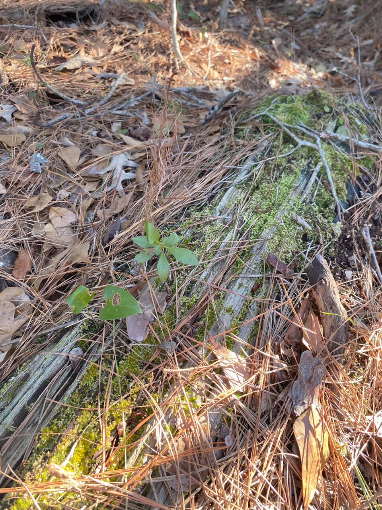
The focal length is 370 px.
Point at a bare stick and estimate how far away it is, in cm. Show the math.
Location: (317, 149)
Edges: (268, 113), (342, 220)
Size in pixels = sqrt((342 - 268)**2 + (220 - 113)**2) = 130 px
Physical size ~ 28.9 cm
Depth = focal length * physical size / size in pixels = 370 * 28.9 / 130 = 82.3 cm
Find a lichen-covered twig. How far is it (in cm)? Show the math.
Location: (115, 110)
Edges: (39, 125), (152, 93)
Size in pixels = sqrt((152 - 39)**2 + (125 - 93)**2) = 117 px
Physical size ~ 28.2 cm
Depth = focal length * physical size / size in pixels = 370 * 28.2 / 117 = 89.2 cm
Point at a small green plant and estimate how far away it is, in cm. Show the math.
Location: (109, 306)
Edges: (67, 297), (140, 307)
Size in pixels = sqrt((140 - 67)**2 + (307 - 297)**2) = 74 px
Physical size ~ 10.9 cm
Depth = focal length * physical size / size in pixels = 370 * 10.9 / 74 = 54.5 cm
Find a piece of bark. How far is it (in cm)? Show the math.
Location: (328, 307)
Edges: (316, 256), (342, 361)
Size in pixels = sqrt((342 - 316)**2 + (361 - 256)**2) = 108 px
Physical size ~ 18.1 cm
Depth = focal length * physical size / size in pixels = 370 * 18.1 / 108 = 62.0 cm
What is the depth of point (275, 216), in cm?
71.5
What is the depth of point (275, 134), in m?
0.834
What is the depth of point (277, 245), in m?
0.681
